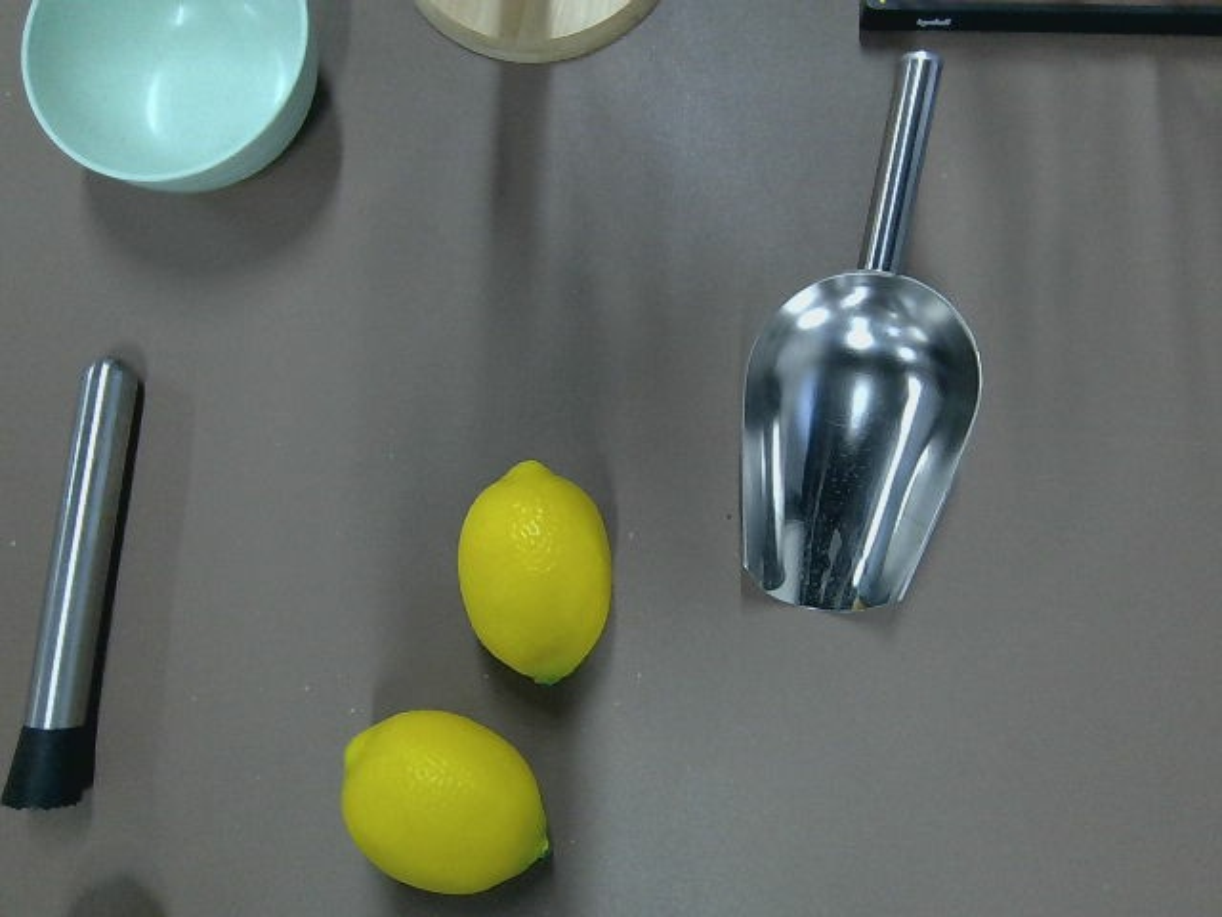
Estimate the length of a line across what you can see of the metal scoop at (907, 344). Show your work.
Actual size ≈ 8.3 cm
Opposite edges: (788, 302), (978, 370)
Size in the image = √((978 − 788)² + (370 − 302)²) = 202 px
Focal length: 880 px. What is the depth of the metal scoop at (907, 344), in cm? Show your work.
Distance = focal length × actual size / size in the image = 880 × 8.3 / 202 = 36.2 cm
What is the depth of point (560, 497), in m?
0.365
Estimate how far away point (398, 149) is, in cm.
44.0
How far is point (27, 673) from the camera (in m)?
0.424
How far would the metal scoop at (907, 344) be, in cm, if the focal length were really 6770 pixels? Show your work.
Distance = focal length × actual size / size in the image = 6770 × 8.3 / 202 = 278.2 cm
